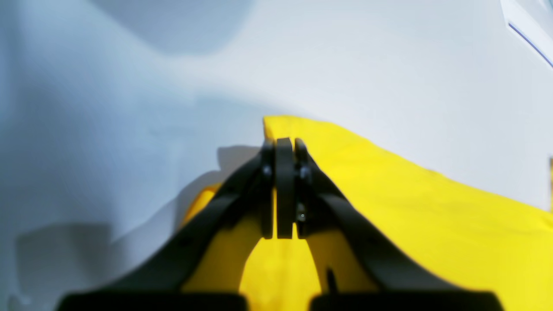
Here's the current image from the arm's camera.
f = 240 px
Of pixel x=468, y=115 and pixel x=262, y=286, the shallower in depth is pixel x=262, y=286.
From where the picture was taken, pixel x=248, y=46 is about 0.206 metres away.
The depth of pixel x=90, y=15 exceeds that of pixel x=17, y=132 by 0.030 metres.
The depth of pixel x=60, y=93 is 0.155 metres.
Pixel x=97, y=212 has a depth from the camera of 0.146 metres.
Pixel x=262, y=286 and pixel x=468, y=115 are 0.300 metres apart.
